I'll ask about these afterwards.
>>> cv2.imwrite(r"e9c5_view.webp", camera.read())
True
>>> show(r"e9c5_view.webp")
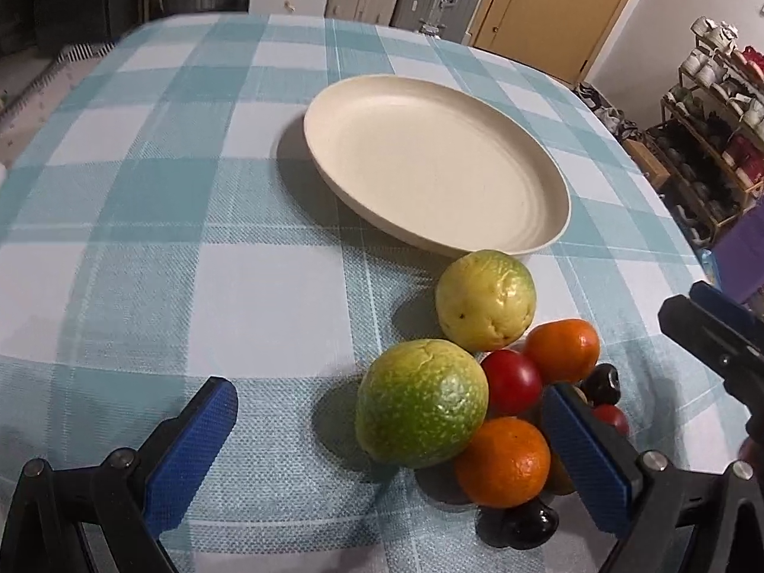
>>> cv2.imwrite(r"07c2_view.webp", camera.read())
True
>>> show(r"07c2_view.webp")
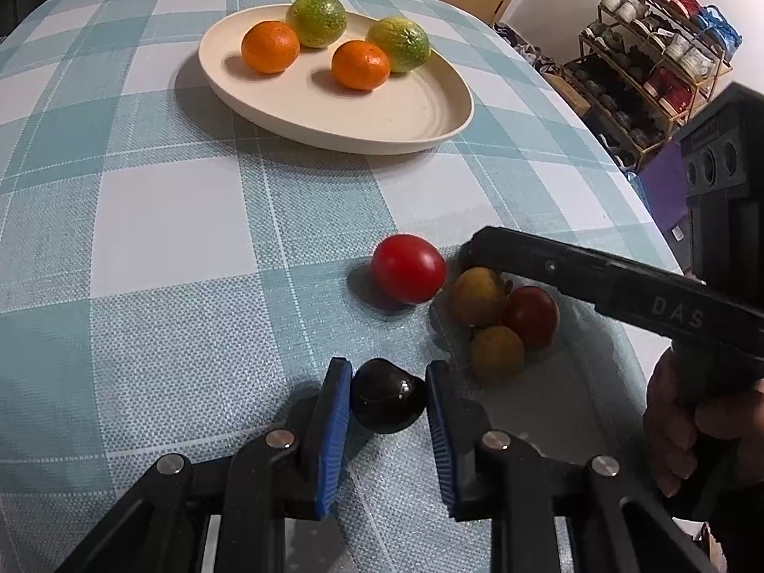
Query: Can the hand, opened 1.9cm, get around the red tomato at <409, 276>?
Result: no
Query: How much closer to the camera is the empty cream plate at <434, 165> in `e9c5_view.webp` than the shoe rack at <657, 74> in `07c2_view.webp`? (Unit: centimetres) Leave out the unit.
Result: 93
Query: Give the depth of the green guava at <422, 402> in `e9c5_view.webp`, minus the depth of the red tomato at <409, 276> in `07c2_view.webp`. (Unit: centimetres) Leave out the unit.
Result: -4
